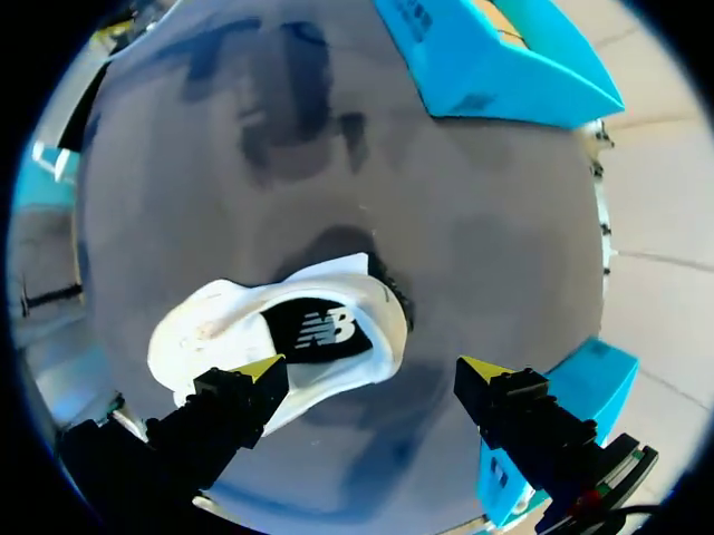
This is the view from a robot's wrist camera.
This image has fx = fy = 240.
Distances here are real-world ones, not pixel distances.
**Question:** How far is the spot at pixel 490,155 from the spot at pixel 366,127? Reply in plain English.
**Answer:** The 3D distance between the spot at pixel 490,155 and the spot at pixel 366,127 comes to 151 millimeters.

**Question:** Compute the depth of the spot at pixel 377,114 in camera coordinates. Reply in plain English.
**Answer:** In camera coordinates, the spot at pixel 377,114 has a depth of 210 millimeters.

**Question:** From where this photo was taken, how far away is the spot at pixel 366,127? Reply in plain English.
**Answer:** Relative to the camera, the spot at pixel 366,127 sits at a depth of 212 millimeters.

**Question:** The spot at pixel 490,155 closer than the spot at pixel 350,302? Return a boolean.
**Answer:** false

